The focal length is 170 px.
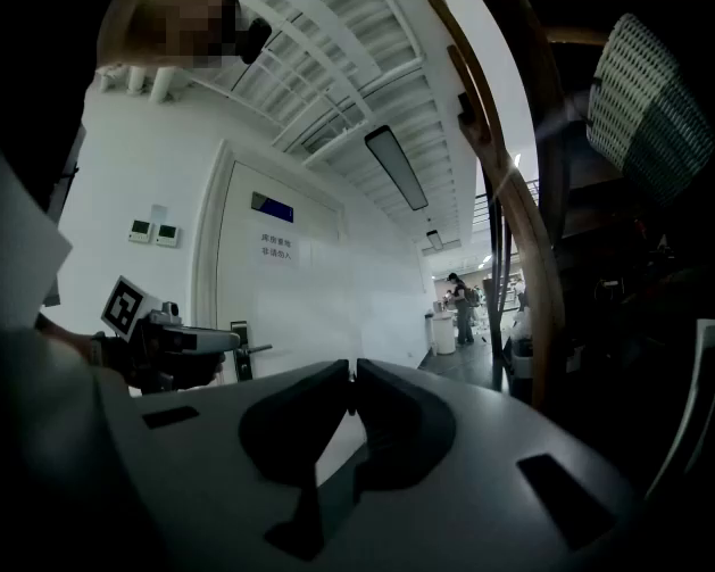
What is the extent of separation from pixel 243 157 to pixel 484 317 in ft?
18.085

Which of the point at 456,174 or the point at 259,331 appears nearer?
the point at 259,331

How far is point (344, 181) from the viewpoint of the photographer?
170.2 cm

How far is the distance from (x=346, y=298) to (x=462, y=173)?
74.07 inches

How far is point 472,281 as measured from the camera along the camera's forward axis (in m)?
4.621

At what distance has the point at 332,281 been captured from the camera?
1.247 meters

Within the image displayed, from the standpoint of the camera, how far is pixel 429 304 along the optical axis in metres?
3.818

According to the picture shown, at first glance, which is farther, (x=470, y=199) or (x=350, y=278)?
(x=470, y=199)

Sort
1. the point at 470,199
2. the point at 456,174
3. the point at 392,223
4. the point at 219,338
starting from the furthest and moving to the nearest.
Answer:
1. the point at 392,223
2. the point at 470,199
3. the point at 456,174
4. the point at 219,338

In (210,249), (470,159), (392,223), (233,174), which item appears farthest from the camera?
(392,223)

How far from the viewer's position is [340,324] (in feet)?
4.038

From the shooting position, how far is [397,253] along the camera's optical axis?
2.644 meters

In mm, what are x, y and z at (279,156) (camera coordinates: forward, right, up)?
(976, -561, 922)

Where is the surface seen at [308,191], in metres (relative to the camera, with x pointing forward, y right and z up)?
(1.182, -0.375, 0.722)

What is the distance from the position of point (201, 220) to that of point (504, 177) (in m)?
1.528

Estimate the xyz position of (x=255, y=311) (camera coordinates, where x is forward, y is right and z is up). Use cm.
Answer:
(74.8, -49.0, -12.3)

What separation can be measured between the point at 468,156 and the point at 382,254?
1.437 m

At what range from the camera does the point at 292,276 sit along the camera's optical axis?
0.969 meters

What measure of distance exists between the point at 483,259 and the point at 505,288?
3.815m

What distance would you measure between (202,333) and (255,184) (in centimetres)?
101.5

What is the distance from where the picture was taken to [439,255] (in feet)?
14.719

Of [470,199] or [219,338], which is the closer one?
[219,338]

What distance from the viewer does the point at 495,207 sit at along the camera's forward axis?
111.0cm
